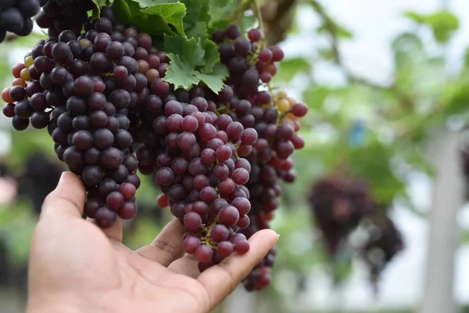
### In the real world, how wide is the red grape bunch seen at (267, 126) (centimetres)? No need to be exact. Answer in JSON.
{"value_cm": 8}

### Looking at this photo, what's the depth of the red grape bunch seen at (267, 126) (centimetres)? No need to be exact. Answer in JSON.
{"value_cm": 75}

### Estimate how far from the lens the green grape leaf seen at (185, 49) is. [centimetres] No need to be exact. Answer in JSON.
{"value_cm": 70}

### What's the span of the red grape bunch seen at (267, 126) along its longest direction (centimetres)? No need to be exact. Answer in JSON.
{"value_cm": 25}

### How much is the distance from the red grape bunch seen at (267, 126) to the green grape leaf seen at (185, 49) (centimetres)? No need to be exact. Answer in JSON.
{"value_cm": 11}

